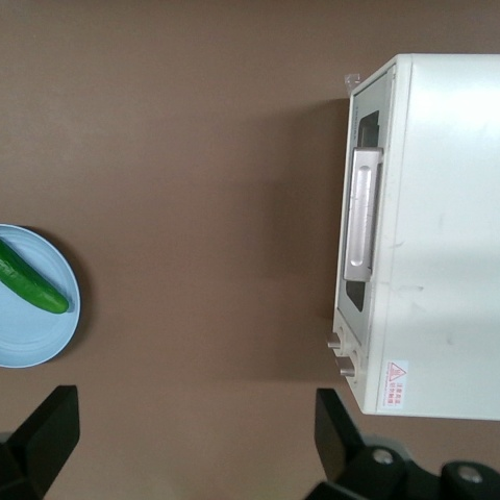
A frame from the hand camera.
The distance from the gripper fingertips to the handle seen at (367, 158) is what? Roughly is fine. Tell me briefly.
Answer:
Something like 0.31 metres.
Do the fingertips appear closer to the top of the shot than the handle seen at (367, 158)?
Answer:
No.
